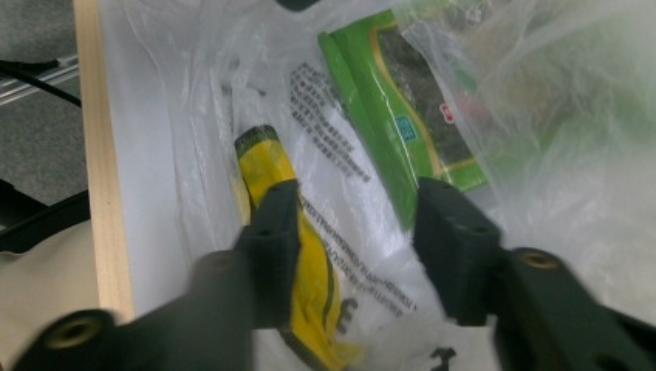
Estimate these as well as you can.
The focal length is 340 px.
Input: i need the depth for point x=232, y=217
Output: 173 millimeters
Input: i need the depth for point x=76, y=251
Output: 283 millimeters
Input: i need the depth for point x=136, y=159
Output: 190 millimeters
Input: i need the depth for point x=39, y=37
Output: 1144 millimeters
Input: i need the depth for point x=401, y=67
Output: 171 millimeters
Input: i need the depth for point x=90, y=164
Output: 211 millimeters
